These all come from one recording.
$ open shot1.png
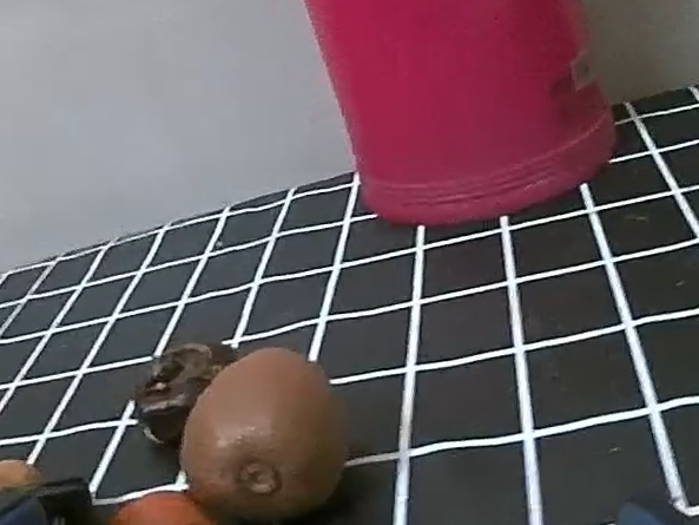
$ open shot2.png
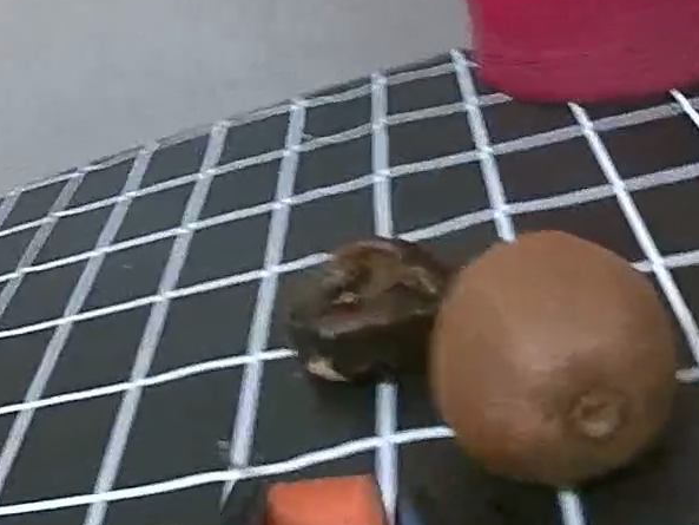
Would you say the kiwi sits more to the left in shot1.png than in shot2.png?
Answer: Yes.
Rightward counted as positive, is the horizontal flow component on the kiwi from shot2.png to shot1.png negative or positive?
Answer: Negative.
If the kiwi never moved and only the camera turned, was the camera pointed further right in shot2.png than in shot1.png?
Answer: No.
